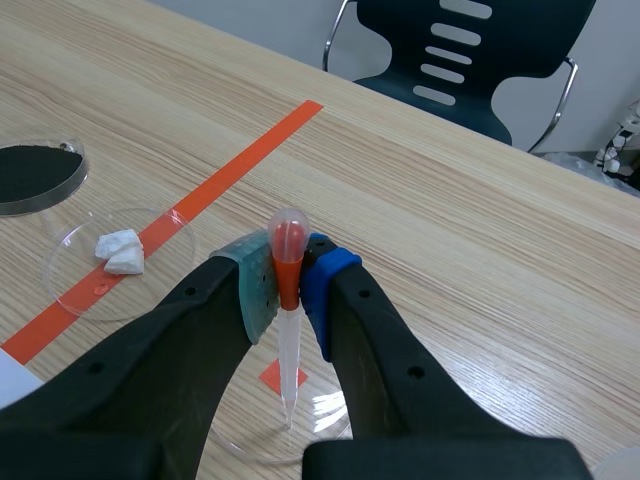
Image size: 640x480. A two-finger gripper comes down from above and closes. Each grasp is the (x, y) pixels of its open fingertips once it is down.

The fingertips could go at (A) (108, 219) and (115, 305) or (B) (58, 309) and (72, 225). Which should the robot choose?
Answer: A

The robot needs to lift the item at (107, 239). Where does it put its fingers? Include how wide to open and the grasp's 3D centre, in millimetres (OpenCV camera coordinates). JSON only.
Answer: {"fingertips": [[83, 274], [159, 242]], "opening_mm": 49, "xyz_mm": [-134, 13, 256]}

